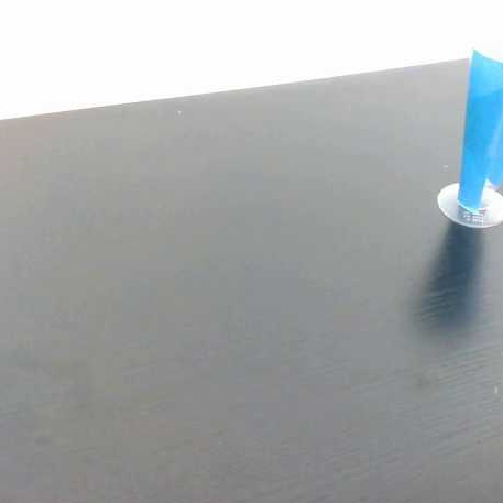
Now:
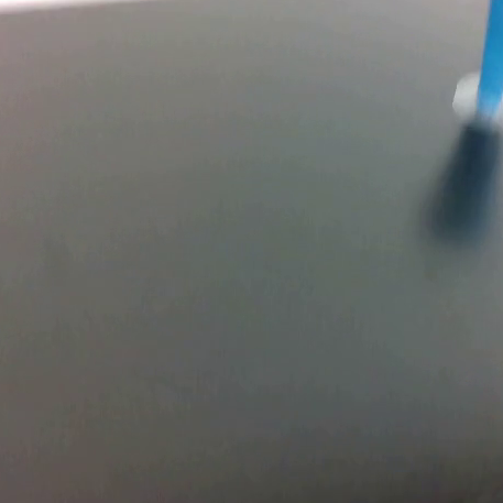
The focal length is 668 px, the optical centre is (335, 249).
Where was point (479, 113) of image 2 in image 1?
[461, 210]
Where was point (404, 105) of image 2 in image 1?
[393, 205]
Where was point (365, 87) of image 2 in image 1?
[357, 189]
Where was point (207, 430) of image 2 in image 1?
out of view
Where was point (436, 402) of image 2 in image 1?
out of view
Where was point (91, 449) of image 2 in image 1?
out of view
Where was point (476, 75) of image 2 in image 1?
[458, 174]
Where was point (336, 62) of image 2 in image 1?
[330, 165]
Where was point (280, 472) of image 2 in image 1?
out of view
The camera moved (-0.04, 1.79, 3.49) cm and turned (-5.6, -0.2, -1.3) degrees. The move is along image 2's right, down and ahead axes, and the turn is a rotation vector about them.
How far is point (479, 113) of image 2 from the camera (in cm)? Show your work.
In image 1: (461, 210)
Lens distortion: small
With the camera's turn undone = (461, 210) rotated by (5.6, 0.2, 1.3) degrees = (466, 147)
Disparity in y = 147 - 113 = 34 px
Pixels from centre = 147 - 249 = -102 px
Depth = (focal length × move down - pixels from centre × move ahead) / disparity = (668 × 1.79 - (-102) × 3.49) / 34 = (1195.72 - (-355.98)) / 34 = 1551.7 / 34 = 45.6 cm
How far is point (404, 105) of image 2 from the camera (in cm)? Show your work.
In image 1: (393, 205)
Lens distortion: small
With the camera's turn undone = (393, 205) rotated by (5.6, 0.2, 1.3) degrees = (398, 140)
Disparity in y = 140 - 105 = 35 px
Pixels from centre = 140 - 249 = -109 px
Depth = (focal length × move down - pixels from centre × move ahead) / disparity = (668 × 1.79 - (-109) × 3.49) / 35 = (1195.72 - (-380.41)) / 35 = 1576.13 / 35 = 45.0 cm
